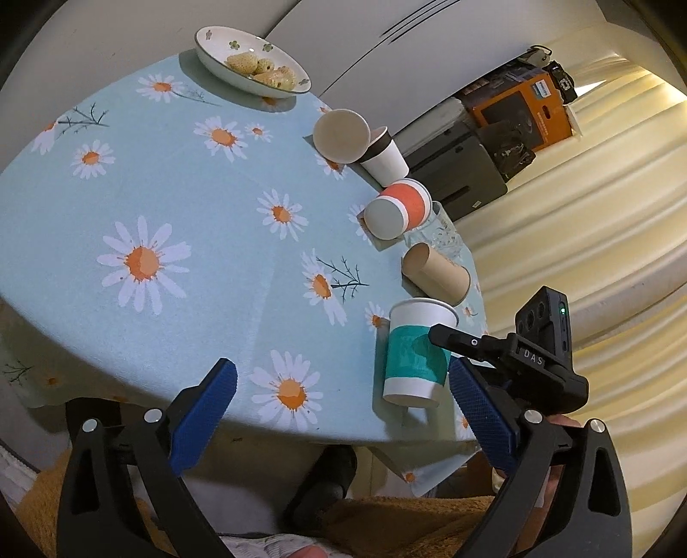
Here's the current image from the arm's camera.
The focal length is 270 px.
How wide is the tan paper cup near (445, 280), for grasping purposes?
about 0.054 m
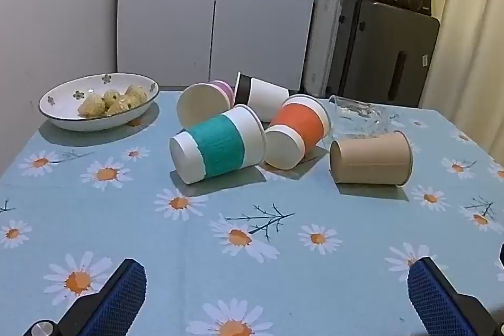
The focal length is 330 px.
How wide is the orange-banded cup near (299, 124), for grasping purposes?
about 0.061 m
